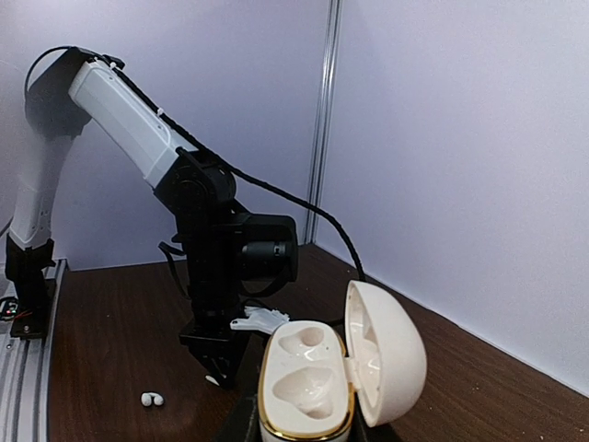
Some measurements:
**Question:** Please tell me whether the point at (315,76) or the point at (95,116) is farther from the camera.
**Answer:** The point at (315,76).

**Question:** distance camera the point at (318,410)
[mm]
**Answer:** Around 68 mm.

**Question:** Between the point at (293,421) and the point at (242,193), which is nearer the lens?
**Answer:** The point at (293,421).

